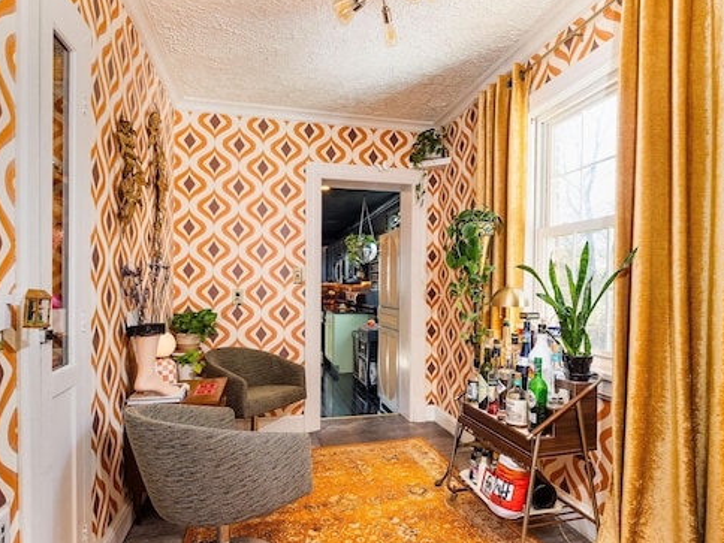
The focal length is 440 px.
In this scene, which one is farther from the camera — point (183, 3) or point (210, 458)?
point (183, 3)

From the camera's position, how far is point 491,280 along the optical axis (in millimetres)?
3000

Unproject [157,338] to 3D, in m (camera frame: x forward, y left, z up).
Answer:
(2.42, 1.09, -0.37)

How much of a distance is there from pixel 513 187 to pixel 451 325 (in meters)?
1.46

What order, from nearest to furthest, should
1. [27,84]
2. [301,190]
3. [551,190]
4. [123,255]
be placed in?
[27,84] → [123,255] → [551,190] → [301,190]

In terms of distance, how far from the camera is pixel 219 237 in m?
3.83

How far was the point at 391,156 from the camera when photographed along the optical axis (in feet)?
13.6

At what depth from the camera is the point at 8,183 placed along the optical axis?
125 centimetres

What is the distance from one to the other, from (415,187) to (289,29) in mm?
1833

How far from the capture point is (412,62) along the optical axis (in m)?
3.04

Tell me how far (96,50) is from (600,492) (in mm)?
3062

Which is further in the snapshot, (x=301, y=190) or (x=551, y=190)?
(x=301, y=190)

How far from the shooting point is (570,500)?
2272mm

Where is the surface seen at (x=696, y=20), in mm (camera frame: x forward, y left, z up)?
(1617, -1261, 945)

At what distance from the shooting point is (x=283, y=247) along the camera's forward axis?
3934 millimetres

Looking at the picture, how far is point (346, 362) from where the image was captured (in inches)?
274

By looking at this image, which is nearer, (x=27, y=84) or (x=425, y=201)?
(x=27, y=84)

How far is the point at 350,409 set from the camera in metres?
4.91

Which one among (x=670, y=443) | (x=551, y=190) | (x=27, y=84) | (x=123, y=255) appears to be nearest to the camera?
(x=27, y=84)

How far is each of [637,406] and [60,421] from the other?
84.3 inches

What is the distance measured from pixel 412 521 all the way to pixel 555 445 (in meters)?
0.93

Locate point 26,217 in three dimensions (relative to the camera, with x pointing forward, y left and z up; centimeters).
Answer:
(131, 95, 15)

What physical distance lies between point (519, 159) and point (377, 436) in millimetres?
2507
